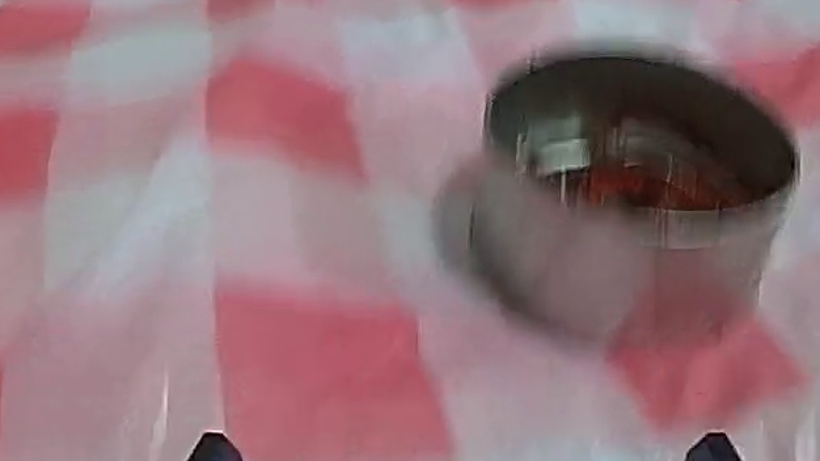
The depth of the small round metal bowl at <634, 190> is 11 inches.
The real width of the small round metal bowl at <634, 190> is roughly 3 inches.
